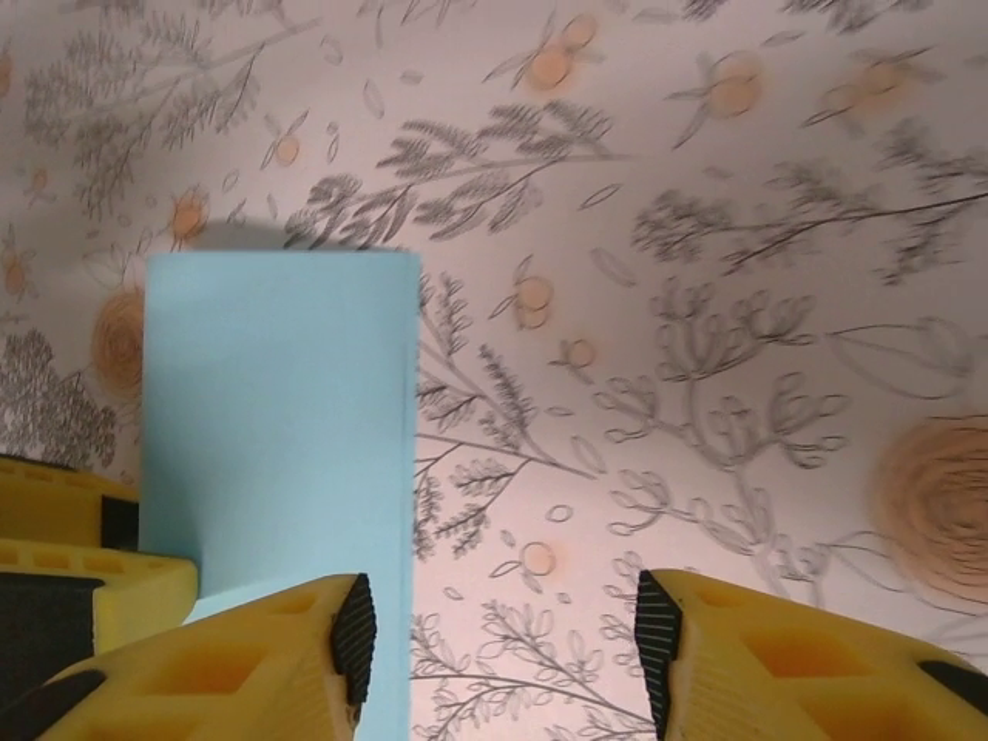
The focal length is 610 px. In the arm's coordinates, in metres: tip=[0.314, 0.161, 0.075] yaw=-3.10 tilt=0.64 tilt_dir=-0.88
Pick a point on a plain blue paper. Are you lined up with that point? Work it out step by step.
Plain blue paper: at (280, 440)
Going straight down, the gripper lands at: (608, 524)
Error right in the picture ≈ -0.095 m
Error up in the picture ≈ 0.021 m
Picture right, in the arm's axes = (cos(yaw), sin(yaw)) = (cos(-3.10), sin(-3.10)) = (-0.999, -0.042)
Picture up, in the arm's axes = (-sin(yaw), cos(yaw)) = (0.042, -0.999)
Move = error right × picture right + error up × picture up = -0.095 × (-0.999, -0.042) + 0.021 × (0.042, -0.999) = (0.096, -0.017) m
Target = tip + move = (0.314, 0.161) + (0.096, -0.017) = (0.410, 0.144) m
Distance to move = √(0.096² + (-0.017)²) = 0.097 m
Lined up (within 0.02 m)? 0.097 ≥ 0.02, so no
